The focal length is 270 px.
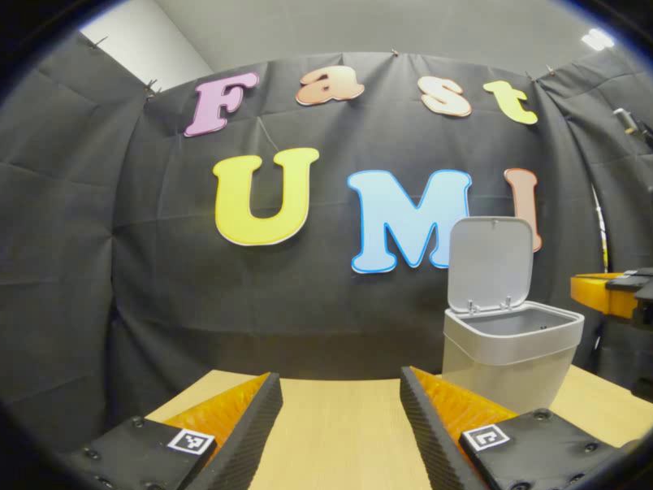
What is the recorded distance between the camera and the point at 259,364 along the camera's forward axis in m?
0.779

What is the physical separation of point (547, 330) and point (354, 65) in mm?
1217

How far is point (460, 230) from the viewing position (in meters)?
0.504

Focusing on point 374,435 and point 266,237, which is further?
point 266,237

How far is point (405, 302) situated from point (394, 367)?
25.6 cm

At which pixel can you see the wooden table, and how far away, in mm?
(339, 448), 378 mm

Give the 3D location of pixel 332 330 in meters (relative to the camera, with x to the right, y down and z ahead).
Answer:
(0.018, 0.302, 0.769)

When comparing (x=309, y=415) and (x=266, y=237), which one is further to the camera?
(x=266, y=237)

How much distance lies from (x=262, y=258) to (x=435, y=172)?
655 millimetres

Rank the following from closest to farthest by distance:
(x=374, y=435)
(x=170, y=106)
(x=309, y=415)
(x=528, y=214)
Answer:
(x=374, y=435), (x=309, y=415), (x=528, y=214), (x=170, y=106)

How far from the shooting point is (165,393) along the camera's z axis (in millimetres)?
794

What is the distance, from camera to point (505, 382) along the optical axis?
269mm

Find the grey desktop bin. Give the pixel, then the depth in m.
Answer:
(508, 349), 0.275 m

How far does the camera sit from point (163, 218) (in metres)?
0.840

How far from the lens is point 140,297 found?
2.699 ft

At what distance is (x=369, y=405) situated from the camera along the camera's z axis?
0.561 metres

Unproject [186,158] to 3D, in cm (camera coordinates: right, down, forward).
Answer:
(-54.8, -39.0, 86.2)

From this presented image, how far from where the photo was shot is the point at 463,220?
50.3 cm

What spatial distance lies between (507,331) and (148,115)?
5.656ft
